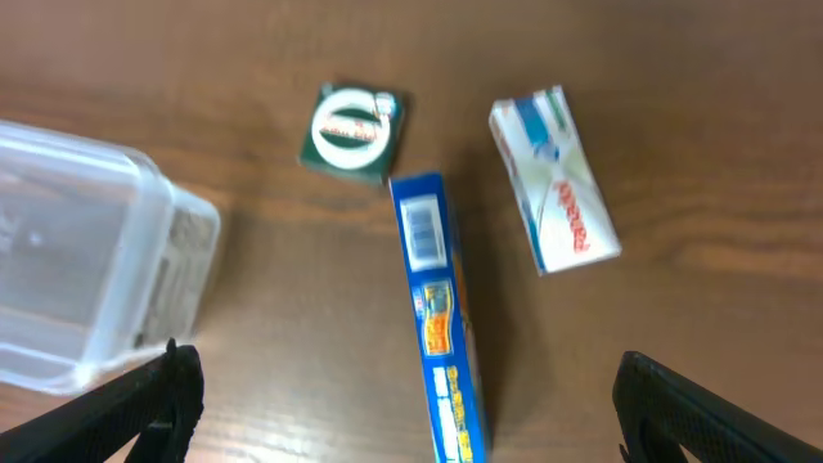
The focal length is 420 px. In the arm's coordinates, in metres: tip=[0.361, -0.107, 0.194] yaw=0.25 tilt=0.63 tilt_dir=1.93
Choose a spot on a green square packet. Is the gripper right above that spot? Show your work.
Green square packet: pixel (350, 129)
Where the gripper would land: (425, 347)
Error right in the picture ≈ -0.057 m
Error up in the picture ≈ 0.147 m
Picture right, in the arm's axes = (cos(yaw), sin(yaw)) = (cos(0.25), sin(0.25)) = (0.969, 0.247)
Picture up, in the arm's axes = (-sin(yaw), cos(yaw)) = (-0.247, 0.969)
Move = error right × picture right + error up × picture up = -0.057 × (0.969, 0.247) + 0.147 × (-0.247, 0.969) = (-0.092, 0.128) m
New position = tip + move = (0.361, -0.107) + (-0.092, 0.128) = (0.269, 0.021) m
Length of the move = √((-0.092)² + 0.128²) = 0.158 m
Lined up (within 0.02 m)? 0.158 ≥ 0.02, so no
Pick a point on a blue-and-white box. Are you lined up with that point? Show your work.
Blue-and-white box: pixel (437, 309)
Where the gripper would land: (425, 347)
Error right in the picture ≈ 0.007 m
Error up in the picture ≈ 0.018 m
Picture right, in the arm's axes = (cos(yaw), sin(yaw)) = (cos(0.25), sin(0.25)) = (0.969, 0.247)
Picture up, in the arm's axes = (-sin(yaw), cos(yaw)) = (-0.247, 0.969)
Move = error right × picture right + error up × picture up = 0.007 × (0.969, 0.247) + 0.018 × (-0.247, 0.969) = (0.002, 0.019) m
New position = tip + move = (0.361, -0.107) + (0.002, 0.019) = (0.363, -0.088) m
Length of the move = √(0.002² + 0.019²) = 0.019 m
Lined up (within 0.02 m)? 0.019 < 0.02, so yes
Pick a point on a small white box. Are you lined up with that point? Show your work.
Small white box: pixel (556, 181)
Where the gripper would land: (425, 347)
Error right in the picture ≈ 0.084 m
Error up in the picture ≈ 0.102 m
Picture right, in the arm's axes = (cos(yaw), sin(yaw)) = (cos(0.25), sin(0.25)) = (0.969, 0.247)
Picture up, in the arm's axes = (-sin(yaw), cos(yaw)) = (-0.247, 0.969)
Move = error right × picture right + error up × picture up = 0.084 × (0.969, 0.247) + 0.102 × (-0.247, 0.969) = (0.056, 0.120) m
New position = tip + move = (0.361, -0.107) + (0.056, 0.120) = (0.417, 0.013) m
Length of the move = √(0.056² + 0.120²) = 0.132 m
Lined up (within 0.02 m)? 0.132 ≥ 0.02, so no
